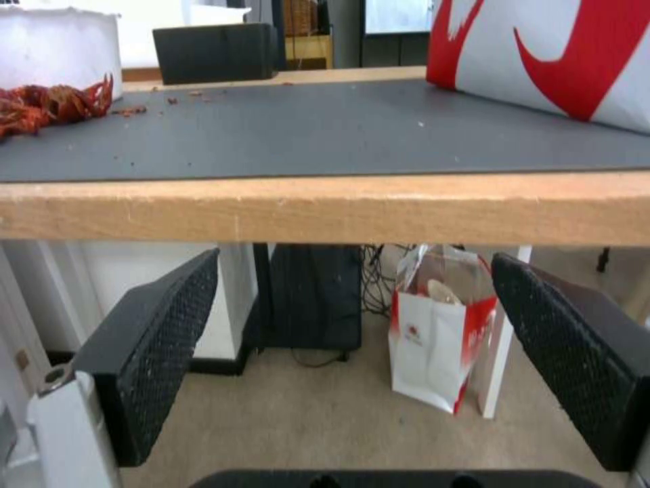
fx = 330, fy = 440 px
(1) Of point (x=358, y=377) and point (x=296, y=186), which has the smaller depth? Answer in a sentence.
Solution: Point (x=296, y=186) is closer to the camera.
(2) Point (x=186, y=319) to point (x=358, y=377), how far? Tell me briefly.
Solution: Estimated: 1108 mm.
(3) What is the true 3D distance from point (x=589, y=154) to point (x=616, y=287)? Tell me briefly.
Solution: About 1673 mm apart.
